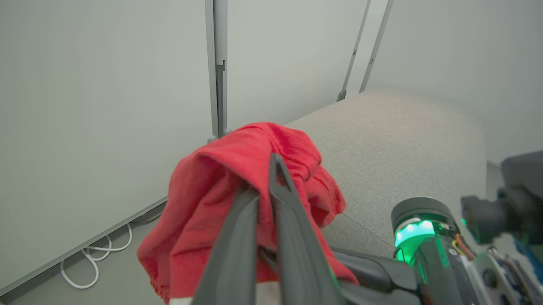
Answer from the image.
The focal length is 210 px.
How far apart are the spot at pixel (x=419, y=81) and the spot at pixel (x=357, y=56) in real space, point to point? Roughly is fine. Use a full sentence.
The 3D distance between the spot at pixel (x=419, y=81) and the spot at pixel (x=357, y=56) comes to 43 cm.
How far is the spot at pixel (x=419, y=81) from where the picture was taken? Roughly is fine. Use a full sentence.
In camera coordinates, the spot at pixel (x=419, y=81) has a depth of 117 cm.
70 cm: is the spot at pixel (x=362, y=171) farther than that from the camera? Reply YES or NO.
NO
